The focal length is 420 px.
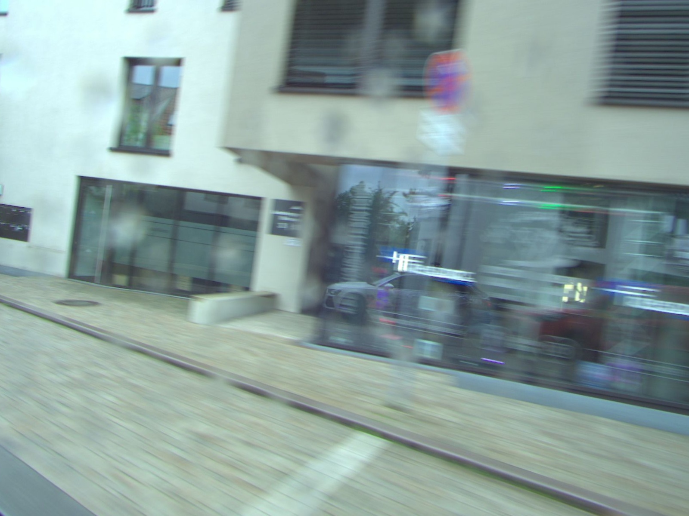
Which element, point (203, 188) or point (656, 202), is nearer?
point (656, 202)

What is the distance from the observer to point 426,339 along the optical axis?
624cm

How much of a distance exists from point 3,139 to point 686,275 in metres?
15.9

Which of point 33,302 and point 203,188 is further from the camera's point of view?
point 203,188

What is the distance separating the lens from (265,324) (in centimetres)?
783

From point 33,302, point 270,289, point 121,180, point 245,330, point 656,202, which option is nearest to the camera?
point 656,202

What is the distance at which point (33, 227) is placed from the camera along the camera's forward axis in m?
11.5

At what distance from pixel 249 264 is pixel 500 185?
6100mm

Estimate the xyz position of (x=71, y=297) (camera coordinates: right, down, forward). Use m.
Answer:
(-5.63, 0.78, 8.49)

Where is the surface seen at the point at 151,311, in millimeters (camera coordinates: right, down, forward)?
(-3632, 978, 7795)

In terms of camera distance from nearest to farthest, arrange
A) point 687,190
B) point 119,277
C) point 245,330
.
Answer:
point 687,190 < point 245,330 < point 119,277

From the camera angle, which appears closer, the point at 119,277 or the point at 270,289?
the point at 270,289

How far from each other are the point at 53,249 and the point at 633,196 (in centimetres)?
1306

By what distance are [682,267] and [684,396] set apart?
1867mm

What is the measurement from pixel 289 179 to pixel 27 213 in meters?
8.13

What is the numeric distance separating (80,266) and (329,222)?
23.8 feet

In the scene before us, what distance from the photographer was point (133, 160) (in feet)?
35.5

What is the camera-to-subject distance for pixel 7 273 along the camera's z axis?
10927mm

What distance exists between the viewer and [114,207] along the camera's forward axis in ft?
36.2

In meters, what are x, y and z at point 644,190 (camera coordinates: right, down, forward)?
(3.76, -0.81, 5.54)

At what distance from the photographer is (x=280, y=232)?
9762 millimetres

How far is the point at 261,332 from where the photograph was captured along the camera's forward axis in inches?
274

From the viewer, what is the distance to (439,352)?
253 inches
